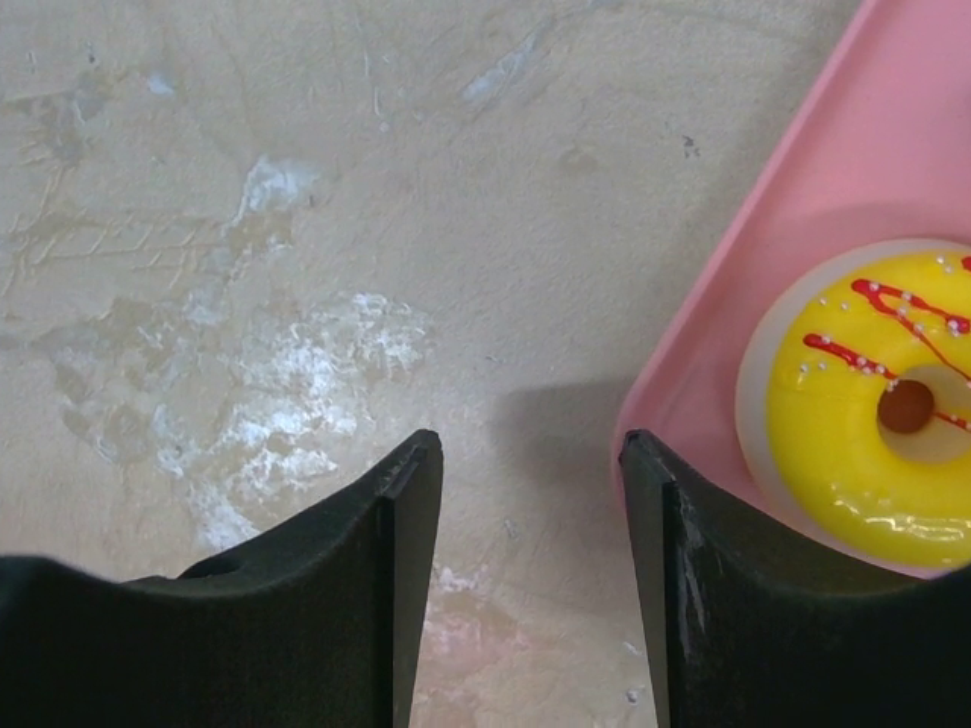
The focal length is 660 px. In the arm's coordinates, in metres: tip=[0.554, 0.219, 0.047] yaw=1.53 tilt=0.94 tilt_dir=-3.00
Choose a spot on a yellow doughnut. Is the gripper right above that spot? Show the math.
Yellow doughnut: at (917, 317)
Where the gripper would land: (553, 434)
Gap right in the image ≈ 0.077 m
Gap up in the image ≈ 0.025 m
Image right, in the arm's axes = (cos(yaw), sin(yaw)) = (cos(1.53), sin(1.53)) = (0.041, 0.999)
Image up, in the arm's axes = (-sin(yaw), cos(yaw)) = (-0.999, 0.041)
Move = gap right × image right + gap up × image up = 0.077 × (0.041, 0.999) + 0.025 × (-0.999, 0.041) = (-0.022, 0.078) m
New position = tip + move = (0.554, 0.219) + (-0.022, 0.078) = (0.532, 0.297) m
Distance to move = √((-0.022)² + 0.078²) = 0.081 m
Lined up (within 0.02 m)? 0.081 ≥ 0.02, so no
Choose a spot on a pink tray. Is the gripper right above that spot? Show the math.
Pink tray: at (953, 76)
Where the gripper would land: (553, 434)
Gap right in the image ≈ 0.092 m
Gap up in the image ≈ 0.081 m
Image right, in the arm's axes = (cos(yaw), sin(yaw)) = (cos(1.53), sin(1.53)) = (0.041, 0.999)
Image up, in the arm's axes = (-sin(yaw), cos(yaw)) = (-0.999, 0.041)
Move = gap right × image right + gap up × image up = 0.092 × (0.041, 0.999) + 0.081 × (-0.999, 0.041) = (-0.077, 0.095) m
New position = tip + move = (0.554, 0.219) + (-0.077, 0.095) = (0.477, 0.314) m
Distance to move = √((-0.077)² + 0.095²) = 0.122 m
Lined up (within 0.02 m)? 0.122 ≥ 0.02, so no
